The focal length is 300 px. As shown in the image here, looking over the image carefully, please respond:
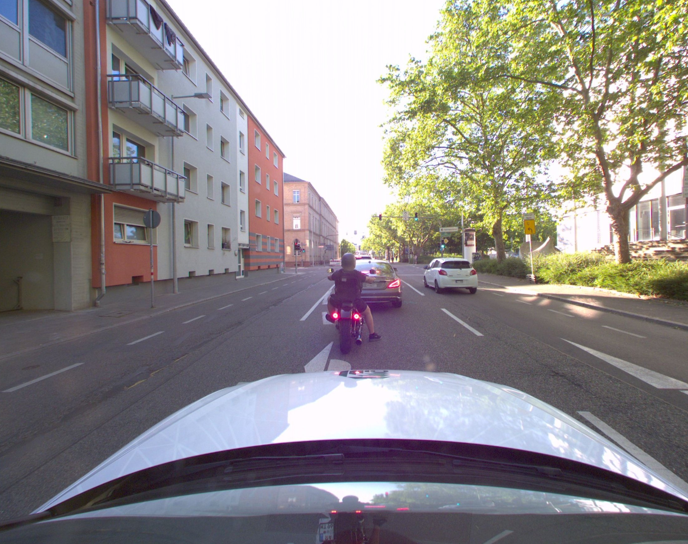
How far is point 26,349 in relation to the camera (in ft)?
20.0

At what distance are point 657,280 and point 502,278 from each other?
9.03 meters

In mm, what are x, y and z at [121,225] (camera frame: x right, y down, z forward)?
(-8180, -1720, 11558)

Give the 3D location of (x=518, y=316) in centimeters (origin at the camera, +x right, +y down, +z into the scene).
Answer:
(431, 108, 727)

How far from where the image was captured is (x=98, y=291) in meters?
10.4

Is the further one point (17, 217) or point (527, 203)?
point (527, 203)

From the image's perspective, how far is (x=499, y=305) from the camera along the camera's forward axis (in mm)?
8989

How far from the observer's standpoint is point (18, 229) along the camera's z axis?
9.71 m

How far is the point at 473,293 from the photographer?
11.8m

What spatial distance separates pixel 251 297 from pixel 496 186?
574 inches

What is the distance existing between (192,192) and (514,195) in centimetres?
2225

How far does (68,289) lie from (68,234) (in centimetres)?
161

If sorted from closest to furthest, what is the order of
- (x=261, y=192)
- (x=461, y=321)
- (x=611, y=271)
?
(x=461, y=321), (x=611, y=271), (x=261, y=192)

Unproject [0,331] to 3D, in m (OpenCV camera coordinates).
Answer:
(-7.65, 1.29, 7.27)

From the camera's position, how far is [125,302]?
1118cm

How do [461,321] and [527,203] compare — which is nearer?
[461,321]

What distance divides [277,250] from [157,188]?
759 inches

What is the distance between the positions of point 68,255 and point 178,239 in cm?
495

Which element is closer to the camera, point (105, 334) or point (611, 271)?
point (105, 334)

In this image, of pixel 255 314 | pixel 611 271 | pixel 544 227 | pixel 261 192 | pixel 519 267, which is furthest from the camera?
pixel 544 227

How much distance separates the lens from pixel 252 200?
76.8 ft

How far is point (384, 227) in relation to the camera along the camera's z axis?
70.2 meters

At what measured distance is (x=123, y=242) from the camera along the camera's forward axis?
11517 millimetres
